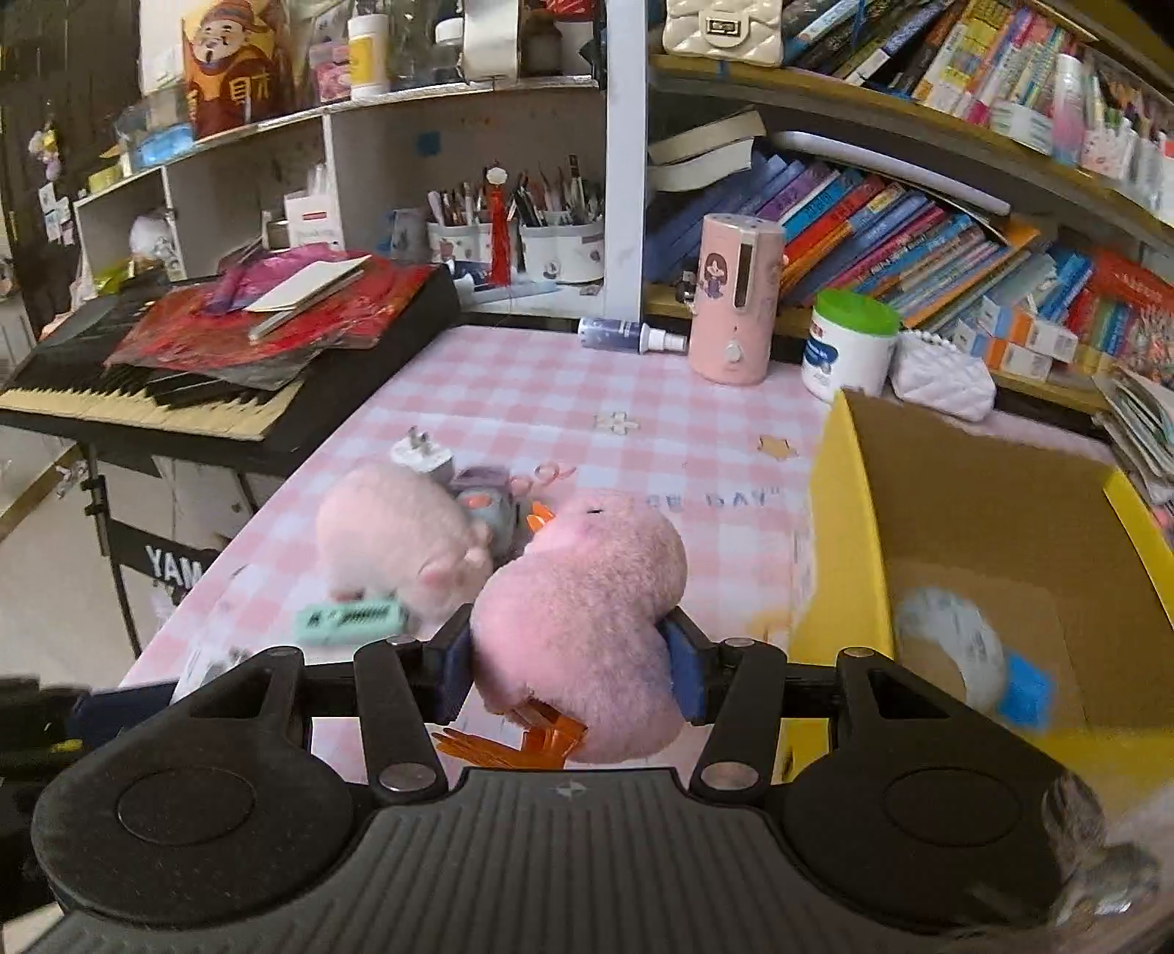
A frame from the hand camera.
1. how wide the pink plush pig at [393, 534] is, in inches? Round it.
3
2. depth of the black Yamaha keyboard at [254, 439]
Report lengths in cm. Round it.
46
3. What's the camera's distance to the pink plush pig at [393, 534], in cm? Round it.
28
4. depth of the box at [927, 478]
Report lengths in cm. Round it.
30
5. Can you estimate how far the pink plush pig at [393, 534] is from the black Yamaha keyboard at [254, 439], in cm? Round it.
27
